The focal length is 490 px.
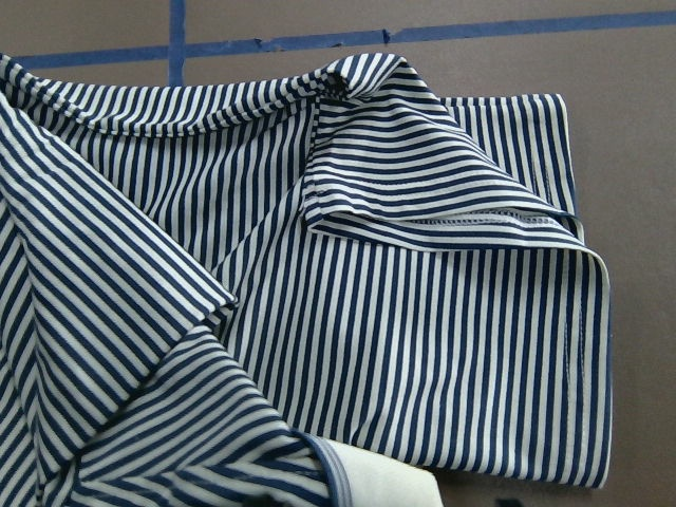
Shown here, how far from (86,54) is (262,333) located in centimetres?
20.2

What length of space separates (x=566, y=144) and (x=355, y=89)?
0.386 feet

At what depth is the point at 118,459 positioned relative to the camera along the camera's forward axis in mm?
200

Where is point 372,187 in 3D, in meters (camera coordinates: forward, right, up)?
(0.262, 0.018, 0.035)

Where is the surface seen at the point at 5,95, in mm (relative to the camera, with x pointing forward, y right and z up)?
(268, -184, 86)

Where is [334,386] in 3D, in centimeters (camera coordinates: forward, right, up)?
(23.4, -0.2, -6.4)

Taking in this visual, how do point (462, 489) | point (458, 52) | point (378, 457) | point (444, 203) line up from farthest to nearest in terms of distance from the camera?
point (458, 52), point (444, 203), point (462, 489), point (378, 457)

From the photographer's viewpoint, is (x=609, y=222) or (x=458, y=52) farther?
(x=458, y=52)

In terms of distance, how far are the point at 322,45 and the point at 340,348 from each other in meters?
0.180

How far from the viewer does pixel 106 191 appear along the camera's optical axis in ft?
0.769

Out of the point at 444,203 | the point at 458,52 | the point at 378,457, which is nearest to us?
the point at 378,457

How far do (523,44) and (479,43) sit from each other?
1.04 inches

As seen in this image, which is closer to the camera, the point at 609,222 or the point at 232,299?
the point at 232,299

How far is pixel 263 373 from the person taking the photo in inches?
9.37

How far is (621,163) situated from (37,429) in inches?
12.60

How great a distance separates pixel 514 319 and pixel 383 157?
108 millimetres

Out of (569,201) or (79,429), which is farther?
(569,201)

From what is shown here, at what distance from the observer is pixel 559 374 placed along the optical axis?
0.773ft

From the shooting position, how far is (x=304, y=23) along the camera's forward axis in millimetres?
298

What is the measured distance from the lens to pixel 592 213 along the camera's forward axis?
0.262 m

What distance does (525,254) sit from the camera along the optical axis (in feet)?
0.826

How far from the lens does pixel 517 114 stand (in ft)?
0.894

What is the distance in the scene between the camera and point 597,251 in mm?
256
